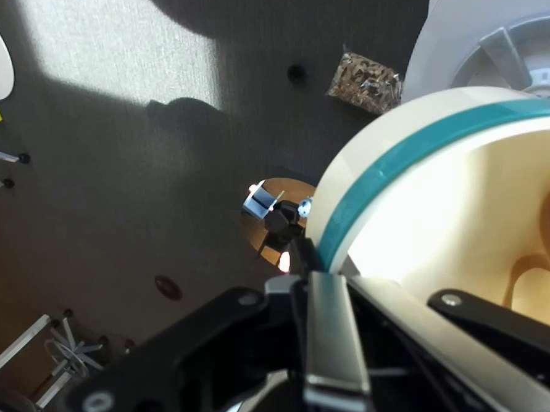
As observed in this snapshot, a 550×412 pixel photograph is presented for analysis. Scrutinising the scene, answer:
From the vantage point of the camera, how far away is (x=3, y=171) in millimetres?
3240

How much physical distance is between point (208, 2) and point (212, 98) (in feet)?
1.340

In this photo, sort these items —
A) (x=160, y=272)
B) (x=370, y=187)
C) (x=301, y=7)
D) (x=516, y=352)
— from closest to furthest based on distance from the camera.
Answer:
(x=516, y=352) → (x=370, y=187) → (x=301, y=7) → (x=160, y=272)

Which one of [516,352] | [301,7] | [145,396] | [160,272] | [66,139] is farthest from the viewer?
[160,272]

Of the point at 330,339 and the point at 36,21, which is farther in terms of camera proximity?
the point at 36,21

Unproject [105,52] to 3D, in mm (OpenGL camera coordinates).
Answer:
(-825, 751, -2148)

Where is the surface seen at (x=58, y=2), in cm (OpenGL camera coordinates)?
(-103.9, 97.9, -210.2)

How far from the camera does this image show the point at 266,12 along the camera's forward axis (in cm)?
169.4

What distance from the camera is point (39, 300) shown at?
14.342ft

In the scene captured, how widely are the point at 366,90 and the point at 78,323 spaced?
3746 mm

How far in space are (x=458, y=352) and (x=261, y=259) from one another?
242.7cm

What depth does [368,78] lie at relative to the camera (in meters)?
1.644

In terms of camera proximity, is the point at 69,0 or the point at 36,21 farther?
the point at 36,21

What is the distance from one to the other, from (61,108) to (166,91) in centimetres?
83.7

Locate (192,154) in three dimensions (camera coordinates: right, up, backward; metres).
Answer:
(-0.421, 0.263, -2.282)

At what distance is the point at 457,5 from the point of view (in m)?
0.346

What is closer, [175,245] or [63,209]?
[175,245]

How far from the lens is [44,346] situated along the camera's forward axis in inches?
173.88

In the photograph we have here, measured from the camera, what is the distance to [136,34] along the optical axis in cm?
200.9

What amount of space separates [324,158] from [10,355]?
3865 mm

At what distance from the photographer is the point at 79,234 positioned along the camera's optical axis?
3.269 metres

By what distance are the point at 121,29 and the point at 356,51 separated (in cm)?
109.7

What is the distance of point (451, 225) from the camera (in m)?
0.203
